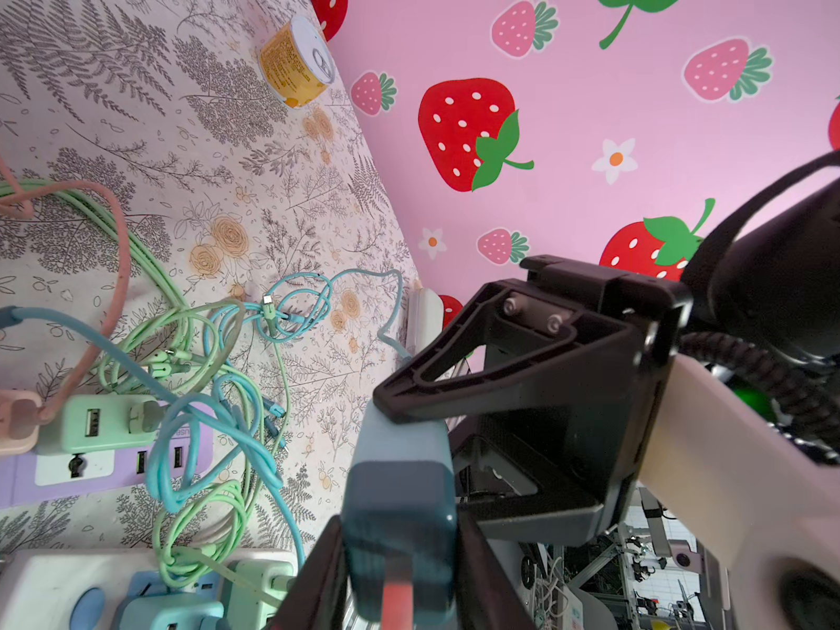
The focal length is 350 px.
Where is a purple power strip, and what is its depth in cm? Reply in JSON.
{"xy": [13, 489], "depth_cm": 17.8}
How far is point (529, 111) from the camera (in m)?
0.584
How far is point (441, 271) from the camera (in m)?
0.762
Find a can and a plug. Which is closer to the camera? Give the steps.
Can: at (297, 62), depth ~ 42.4 cm
Plug: at (94, 425), depth ~ 17.5 cm
Depths: 17.5 < 42.4
Closer: plug
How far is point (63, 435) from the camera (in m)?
0.163
